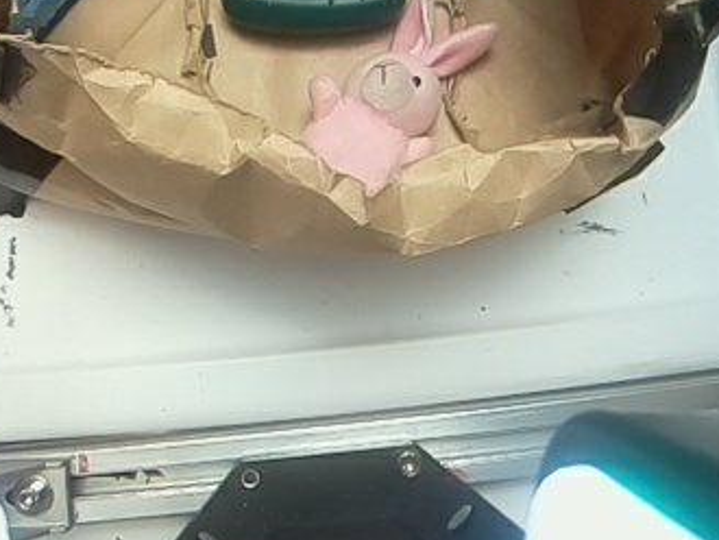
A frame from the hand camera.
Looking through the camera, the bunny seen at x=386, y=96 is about 26 centimetres away.
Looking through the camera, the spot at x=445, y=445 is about 29 centimetres away.
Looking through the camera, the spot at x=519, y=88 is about 30 centimetres away.
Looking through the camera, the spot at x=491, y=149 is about 30 centimetres away.
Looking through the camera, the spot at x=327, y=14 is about 27 centimetres away.
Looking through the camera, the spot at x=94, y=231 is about 27 centimetres away.
